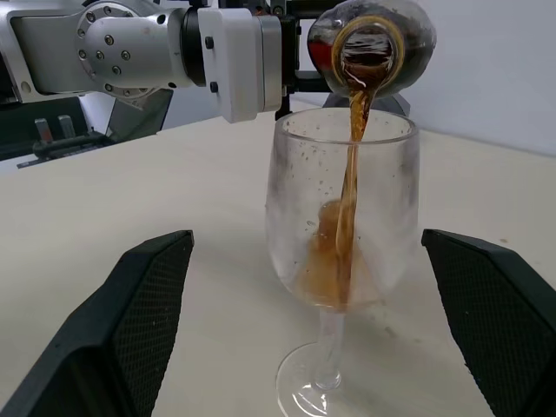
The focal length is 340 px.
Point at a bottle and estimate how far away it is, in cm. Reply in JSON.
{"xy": [361, 34], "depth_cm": 13.4}
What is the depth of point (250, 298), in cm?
28.4
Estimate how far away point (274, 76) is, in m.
0.18
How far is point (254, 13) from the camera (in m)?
0.18
